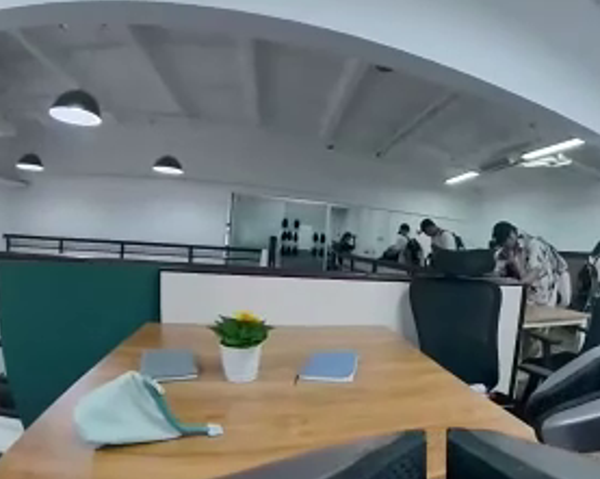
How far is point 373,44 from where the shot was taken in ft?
5.054

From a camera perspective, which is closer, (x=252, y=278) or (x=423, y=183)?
(x=252, y=278)

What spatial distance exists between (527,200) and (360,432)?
5.718 meters

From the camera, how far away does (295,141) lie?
6.259 m

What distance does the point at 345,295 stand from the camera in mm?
1417

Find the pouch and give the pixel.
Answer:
[133, 410]

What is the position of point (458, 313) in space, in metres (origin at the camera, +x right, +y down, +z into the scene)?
(0.705, 0.343, 1.352)

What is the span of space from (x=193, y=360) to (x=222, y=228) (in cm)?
556.9

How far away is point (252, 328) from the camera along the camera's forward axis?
0.851 m

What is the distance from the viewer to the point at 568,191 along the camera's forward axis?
403.7cm

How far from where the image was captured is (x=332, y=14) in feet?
4.946

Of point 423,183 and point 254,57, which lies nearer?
point 254,57

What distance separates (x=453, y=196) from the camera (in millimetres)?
5915

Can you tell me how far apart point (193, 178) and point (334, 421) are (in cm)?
619.5

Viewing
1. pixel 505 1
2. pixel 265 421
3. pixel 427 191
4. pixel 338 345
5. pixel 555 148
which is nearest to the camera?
pixel 265 421

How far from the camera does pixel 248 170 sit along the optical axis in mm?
6230

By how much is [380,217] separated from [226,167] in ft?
9.691

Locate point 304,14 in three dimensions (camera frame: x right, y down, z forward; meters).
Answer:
(-0.054, -1.080, 1.494)
